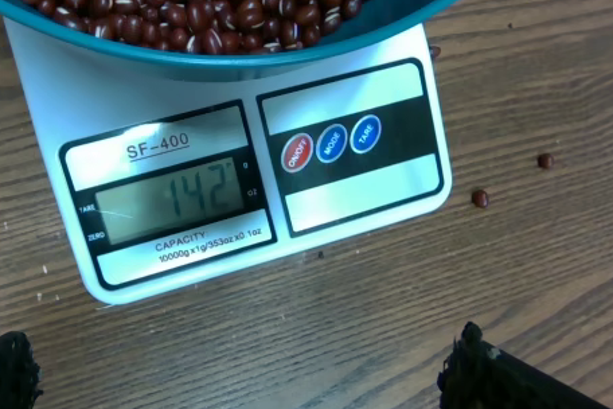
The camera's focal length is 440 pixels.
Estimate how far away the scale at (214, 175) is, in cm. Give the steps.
True size ≈ 15.1 cm
Edge pixels: (46, 167), (429, 59)
Size in pixels = sqrt((429 - 46)^2 + (167 - 59)^2) = 398 px
Depth = focal length * true size / size in pixels = 440 * 15.1 / 398 = 16.7 cm
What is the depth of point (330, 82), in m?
0.167
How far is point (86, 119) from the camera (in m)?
0.154
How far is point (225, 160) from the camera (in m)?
0.163
